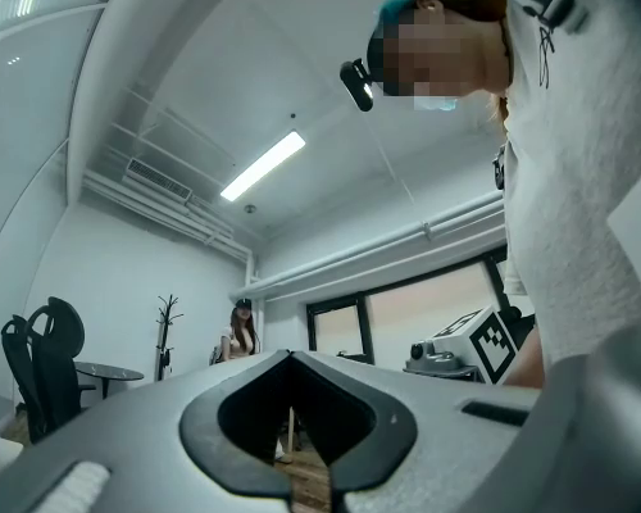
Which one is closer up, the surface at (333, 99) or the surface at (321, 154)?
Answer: The surface at (333, 99).
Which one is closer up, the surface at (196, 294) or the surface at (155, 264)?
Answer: The surface at (155, 264).
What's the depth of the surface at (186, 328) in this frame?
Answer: Roughly 226 cm.
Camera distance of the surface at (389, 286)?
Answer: Roughly 257 cm.
